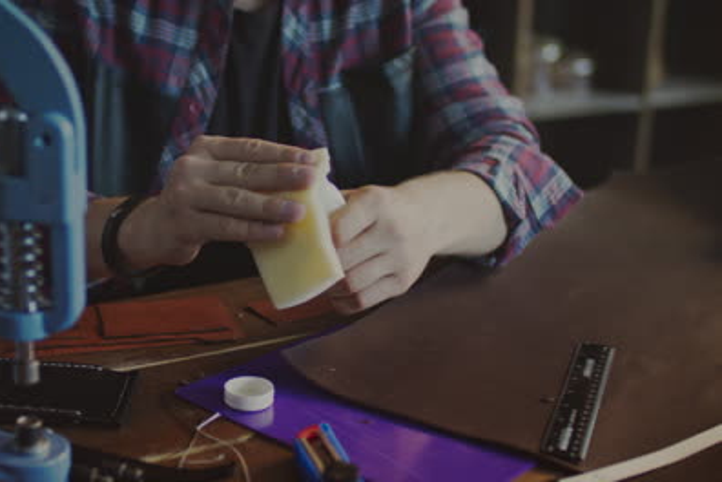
The black wristband has a width of 1.2 centimetres.
The camera depth at the black wristband is 117.3 centimetres.
